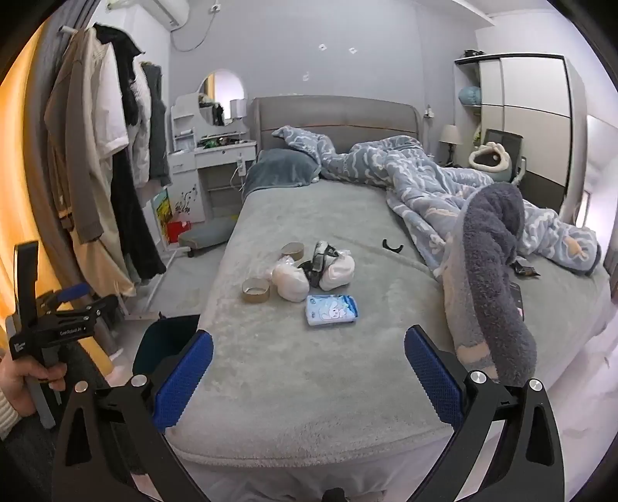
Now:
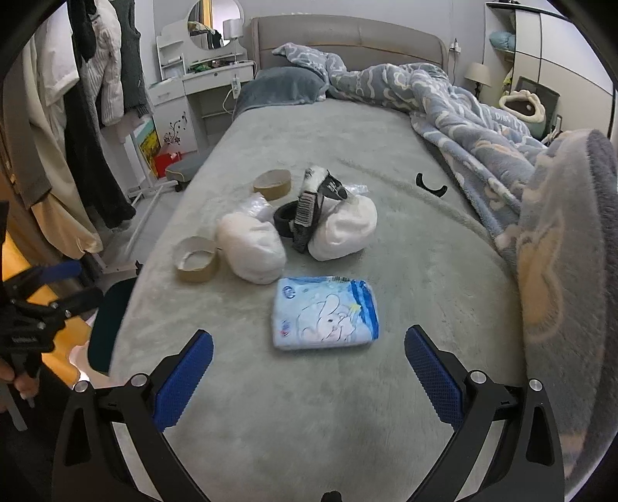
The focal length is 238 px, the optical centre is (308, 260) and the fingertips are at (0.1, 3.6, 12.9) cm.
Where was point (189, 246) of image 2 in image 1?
[248, 284]
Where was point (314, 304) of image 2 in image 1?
[326, 305]
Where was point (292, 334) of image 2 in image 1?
[317, 317]
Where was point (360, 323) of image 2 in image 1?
[349, 311]
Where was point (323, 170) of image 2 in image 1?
[325, 242]
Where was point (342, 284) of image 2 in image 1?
[338, 297]
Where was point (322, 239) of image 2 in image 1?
[327, 277]
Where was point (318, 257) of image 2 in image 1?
[324, 288]
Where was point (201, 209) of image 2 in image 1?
[247, 265]
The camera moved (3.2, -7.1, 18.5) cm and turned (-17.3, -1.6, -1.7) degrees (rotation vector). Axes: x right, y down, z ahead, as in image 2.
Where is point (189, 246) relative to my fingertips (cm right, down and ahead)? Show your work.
Same point in image 1: (248, 284)
Lens distortion: too large to triangulate
Depth by eye ≈ 23.3 cm
Right of the camera ≈ -12.9 cm
Down from the camera ≈ -1.5 cm
From the fingertips = (right, down, depth) − fingertips = (-12.9, -1.5, 23.3) − (0.1, 3.6, 12.9) = (-13.0, -5.1, 10.4) cm
Between the fingers? no
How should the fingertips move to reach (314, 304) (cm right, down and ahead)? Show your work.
Same point in image 1: (326, 305)
Lens distortion: small
Corrected for the turn = (326, 305) rotated by (17.3, 1.6, 1.7) degrees = (332, 233)
Parallax in y = 233 − 304 = -71 px
Pixels from centre = 233 − 260 = -27 px
Depth = (focal length × move down − pixels from centre × move ahead) / parallax = (238 × (-7.1) − (-27) × 18.5) / (-71) = (-1689.8 − (-499.5)) / (-71) = -1190.3 / (-71) = 16.8 cm
Right of the camera = (x − centre x) × depth / focal length = (314 − 308) × 16.8 / 238 = 0.4 cm
Down from the camera = (y − centre y) × depth / focal length = (304 − 260) × 16.8 / 238 = 3.1 cm
From the fingertips = (right, down, depth) − fingertips = (0.4, 3.1, 16.8) − (0.1, 3.6, 12.9) = (0.3, -0.5, 3.9) cm
Between the fingers? no
